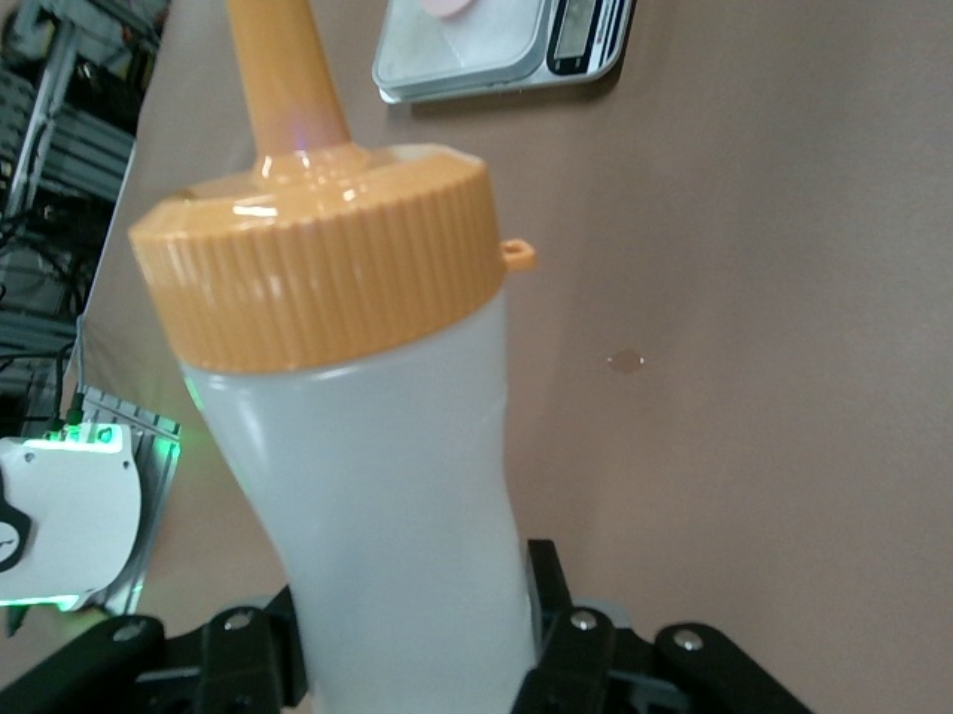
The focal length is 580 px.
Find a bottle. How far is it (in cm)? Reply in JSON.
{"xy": [325, 281], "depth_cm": 7.0}
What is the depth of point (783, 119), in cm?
32.5
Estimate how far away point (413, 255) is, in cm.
7.5
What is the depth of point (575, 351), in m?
0.362
